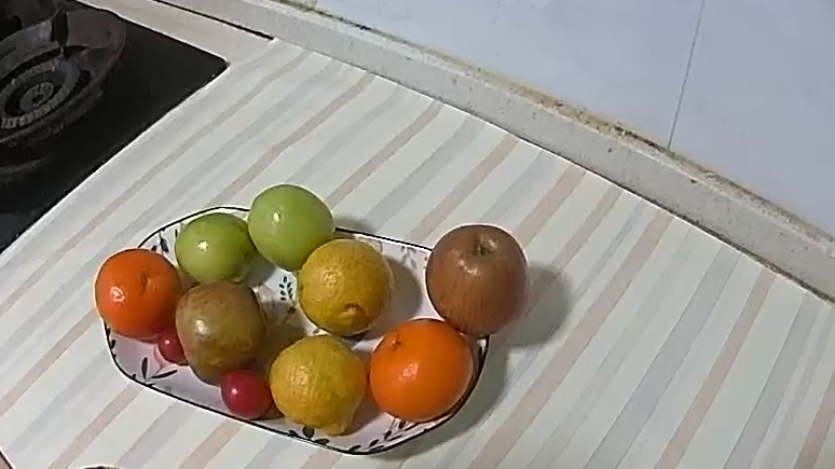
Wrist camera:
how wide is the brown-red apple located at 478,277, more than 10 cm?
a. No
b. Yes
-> a. No
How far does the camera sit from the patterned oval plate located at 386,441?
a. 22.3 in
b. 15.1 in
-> b. 15.1 in
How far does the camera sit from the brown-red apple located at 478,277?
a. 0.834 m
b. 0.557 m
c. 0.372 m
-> c. 0.372 m
